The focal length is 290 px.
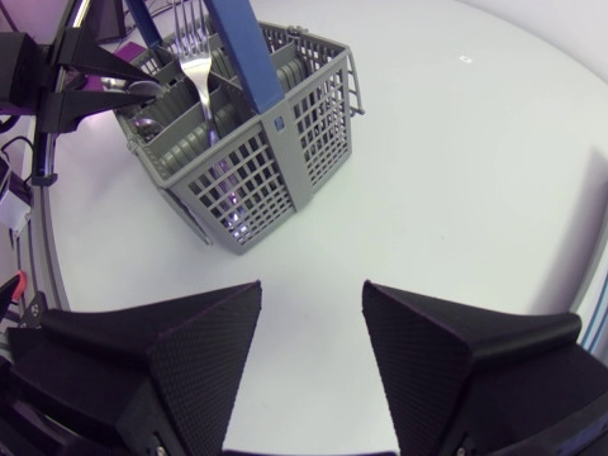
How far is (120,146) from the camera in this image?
359 millimetres

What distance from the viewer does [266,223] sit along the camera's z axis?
0.758ft

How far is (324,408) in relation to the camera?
181mm

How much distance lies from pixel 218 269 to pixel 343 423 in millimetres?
164

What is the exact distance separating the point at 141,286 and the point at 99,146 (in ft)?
0.95

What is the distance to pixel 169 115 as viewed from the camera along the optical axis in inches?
8.34

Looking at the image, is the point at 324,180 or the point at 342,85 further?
the point at 324,180

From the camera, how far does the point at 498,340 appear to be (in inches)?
1.57

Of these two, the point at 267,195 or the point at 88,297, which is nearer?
the point at 267,195

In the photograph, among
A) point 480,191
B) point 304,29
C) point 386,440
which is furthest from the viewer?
point 480,191

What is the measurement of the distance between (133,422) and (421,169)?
272mm

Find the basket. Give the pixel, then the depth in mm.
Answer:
(265,166), 181 mm

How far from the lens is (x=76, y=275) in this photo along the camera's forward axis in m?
0.27

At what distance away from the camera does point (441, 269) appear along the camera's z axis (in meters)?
0.21

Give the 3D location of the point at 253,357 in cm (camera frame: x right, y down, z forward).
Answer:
(-3.9, 10.1, 20.6)

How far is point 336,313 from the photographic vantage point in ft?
0.69

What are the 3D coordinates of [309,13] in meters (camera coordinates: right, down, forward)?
(0.007, -0.410, 0.440)

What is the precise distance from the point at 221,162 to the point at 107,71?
125 mm
